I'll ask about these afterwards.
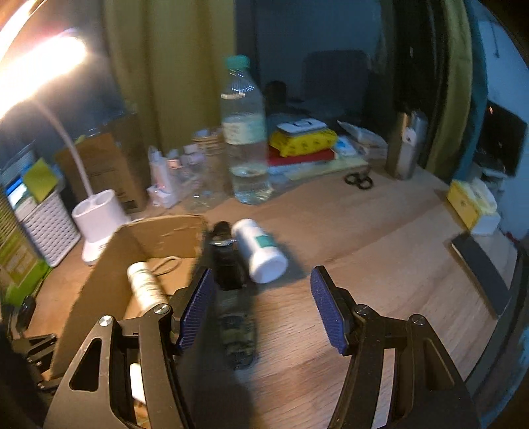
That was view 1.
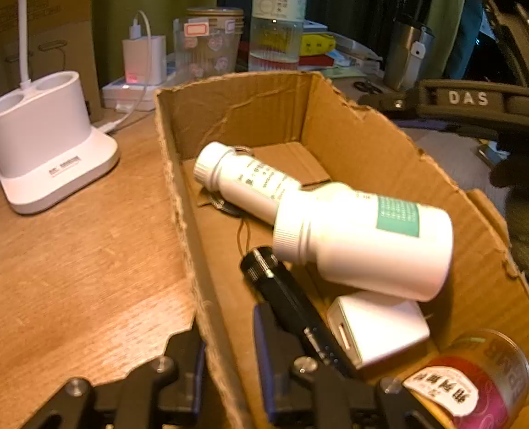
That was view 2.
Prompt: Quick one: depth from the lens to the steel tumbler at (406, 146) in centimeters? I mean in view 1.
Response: 30.6

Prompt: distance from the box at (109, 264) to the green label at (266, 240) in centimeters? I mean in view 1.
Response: 18.5

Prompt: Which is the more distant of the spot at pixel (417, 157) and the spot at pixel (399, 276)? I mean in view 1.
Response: spot at pixel (417, 157)

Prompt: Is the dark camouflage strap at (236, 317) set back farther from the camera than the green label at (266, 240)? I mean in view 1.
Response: no

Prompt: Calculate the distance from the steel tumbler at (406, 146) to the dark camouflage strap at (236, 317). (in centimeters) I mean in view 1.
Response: 40.8

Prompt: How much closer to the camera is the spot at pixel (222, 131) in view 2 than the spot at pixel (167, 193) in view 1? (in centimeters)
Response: 12.9

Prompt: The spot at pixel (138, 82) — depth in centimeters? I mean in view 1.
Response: 28.8

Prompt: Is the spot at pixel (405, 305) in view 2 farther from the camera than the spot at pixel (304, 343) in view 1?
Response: no

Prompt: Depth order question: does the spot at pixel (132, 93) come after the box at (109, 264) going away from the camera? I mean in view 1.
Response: yes

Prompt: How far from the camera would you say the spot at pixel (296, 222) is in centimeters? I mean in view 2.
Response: 11.7

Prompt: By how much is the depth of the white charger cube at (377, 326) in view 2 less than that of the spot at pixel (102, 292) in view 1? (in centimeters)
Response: 5.1

